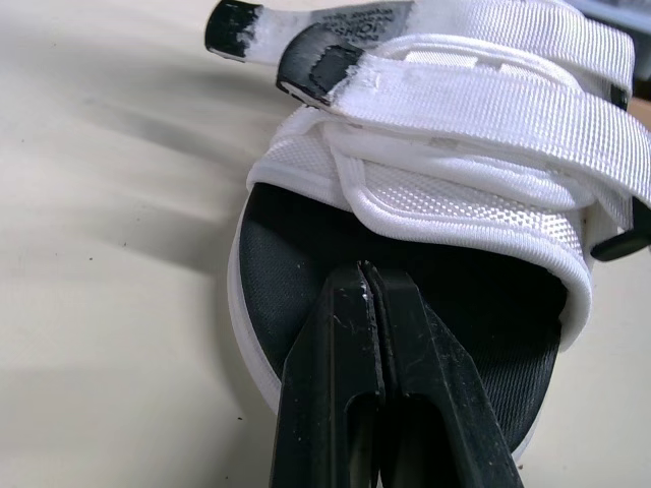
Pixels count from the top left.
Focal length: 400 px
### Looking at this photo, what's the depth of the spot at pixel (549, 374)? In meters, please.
0.091 m

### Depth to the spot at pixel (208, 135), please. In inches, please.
6.2 in

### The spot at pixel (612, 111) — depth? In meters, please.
0.088 m

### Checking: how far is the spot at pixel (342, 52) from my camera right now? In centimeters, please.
9.8 cm

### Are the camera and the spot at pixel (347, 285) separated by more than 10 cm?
no

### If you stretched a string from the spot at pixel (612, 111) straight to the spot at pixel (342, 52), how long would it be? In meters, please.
0.063 m

